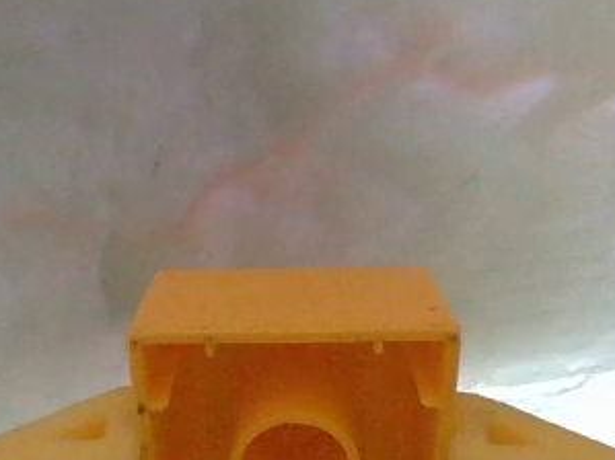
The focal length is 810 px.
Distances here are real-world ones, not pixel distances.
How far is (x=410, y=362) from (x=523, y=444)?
1.3cm

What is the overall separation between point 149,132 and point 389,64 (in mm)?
38

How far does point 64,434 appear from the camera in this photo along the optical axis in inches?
3.20

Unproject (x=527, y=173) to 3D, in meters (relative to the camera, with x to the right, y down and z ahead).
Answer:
(0.033, -0.009, 0.123)

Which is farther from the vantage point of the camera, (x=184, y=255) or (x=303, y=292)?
(x=184, y=255)

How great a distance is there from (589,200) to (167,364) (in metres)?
0.074

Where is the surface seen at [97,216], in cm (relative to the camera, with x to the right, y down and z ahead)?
(-3.3, -0.2, 12.5)

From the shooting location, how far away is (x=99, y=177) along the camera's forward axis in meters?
0.124

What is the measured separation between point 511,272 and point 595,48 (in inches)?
1.43

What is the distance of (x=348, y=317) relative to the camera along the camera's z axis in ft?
0.267

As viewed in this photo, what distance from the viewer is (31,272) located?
0.416ft

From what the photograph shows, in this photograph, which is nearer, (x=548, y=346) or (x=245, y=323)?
(x=245, y=323)

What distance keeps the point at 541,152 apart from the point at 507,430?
0.053 m

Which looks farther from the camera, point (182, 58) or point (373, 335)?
point (182, 58)

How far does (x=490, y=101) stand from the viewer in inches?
4.77

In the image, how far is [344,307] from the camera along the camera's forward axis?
8.4 cm

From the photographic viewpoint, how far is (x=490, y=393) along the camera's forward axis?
131 millimetres

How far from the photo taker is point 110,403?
0.293ft

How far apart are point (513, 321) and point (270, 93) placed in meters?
0.052

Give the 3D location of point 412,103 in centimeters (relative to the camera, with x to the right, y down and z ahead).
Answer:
(1.6, -1.9, 12.1)

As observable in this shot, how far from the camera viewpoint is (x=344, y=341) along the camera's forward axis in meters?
0.083
